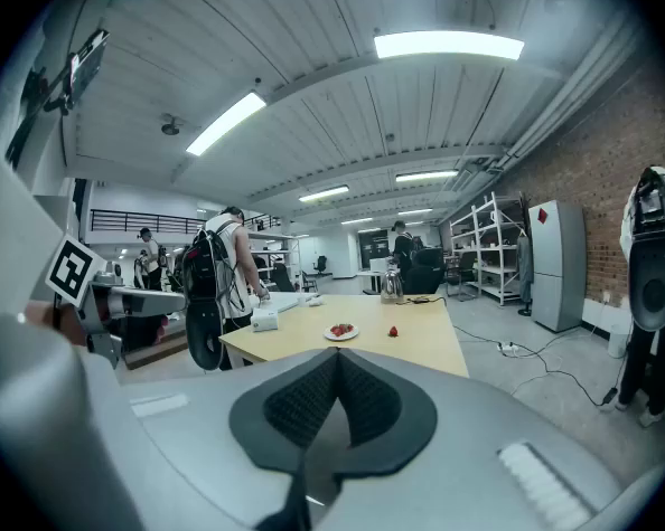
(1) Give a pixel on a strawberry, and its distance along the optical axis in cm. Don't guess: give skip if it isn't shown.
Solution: <393, 332>, 61.1 centimetres
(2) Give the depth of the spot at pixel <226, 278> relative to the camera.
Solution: 105.8 centimetres or so.
